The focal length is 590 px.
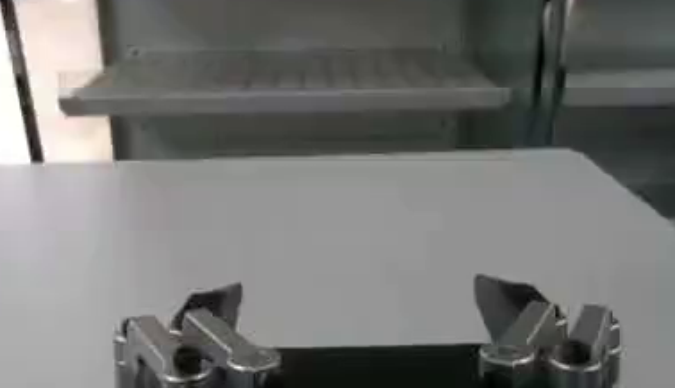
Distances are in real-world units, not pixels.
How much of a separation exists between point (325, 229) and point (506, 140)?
2.892ft

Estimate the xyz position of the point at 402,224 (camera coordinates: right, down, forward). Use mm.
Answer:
(56, 26, 512)

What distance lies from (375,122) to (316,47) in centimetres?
24.8

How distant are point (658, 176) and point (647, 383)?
153.5 centimetres

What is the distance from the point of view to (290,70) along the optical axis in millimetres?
1334

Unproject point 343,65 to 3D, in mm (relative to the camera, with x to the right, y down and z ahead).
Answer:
(15, -302, 1383)

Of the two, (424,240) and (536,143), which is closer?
(424,240)

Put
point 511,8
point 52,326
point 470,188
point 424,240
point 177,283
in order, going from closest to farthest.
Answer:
1. point 52,326
2. point 177,283
3. point 424,240
4. point 470,188
5. point 511,8

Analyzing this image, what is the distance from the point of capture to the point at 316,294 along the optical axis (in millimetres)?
414

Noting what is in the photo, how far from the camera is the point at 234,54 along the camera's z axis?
4.887ft

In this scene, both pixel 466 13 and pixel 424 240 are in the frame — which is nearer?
pixel 424 240

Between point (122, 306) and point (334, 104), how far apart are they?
0.827 m

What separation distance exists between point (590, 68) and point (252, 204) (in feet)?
3.632

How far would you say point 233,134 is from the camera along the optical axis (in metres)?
1.571

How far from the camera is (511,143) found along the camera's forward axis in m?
1.241

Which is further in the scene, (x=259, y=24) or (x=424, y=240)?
(x=259, y=24)

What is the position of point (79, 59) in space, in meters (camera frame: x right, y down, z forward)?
(-0.752, -0.390, 1.717)

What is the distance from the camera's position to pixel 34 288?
1.400ft

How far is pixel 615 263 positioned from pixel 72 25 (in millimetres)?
1661

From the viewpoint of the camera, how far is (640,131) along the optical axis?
1.620m

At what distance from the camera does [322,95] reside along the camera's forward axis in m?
1.170

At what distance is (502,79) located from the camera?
126.5 cm

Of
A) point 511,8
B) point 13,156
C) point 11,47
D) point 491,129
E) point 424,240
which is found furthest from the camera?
point 13,156
